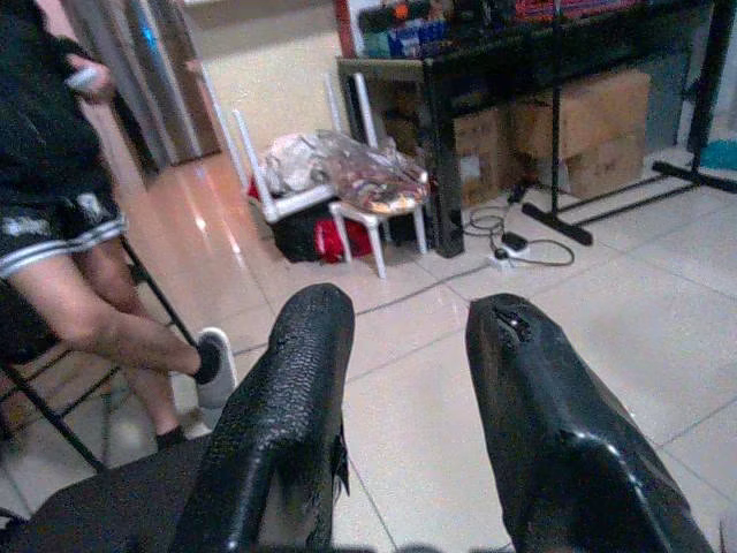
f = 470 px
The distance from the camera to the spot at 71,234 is 95.1 centimetres.
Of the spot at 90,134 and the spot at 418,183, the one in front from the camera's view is the spot at 90,134.
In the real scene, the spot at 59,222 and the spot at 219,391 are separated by 50.8 centimetres, point to point.
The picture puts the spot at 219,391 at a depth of 114.4 centimetres.
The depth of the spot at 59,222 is 90.2 centimetres.
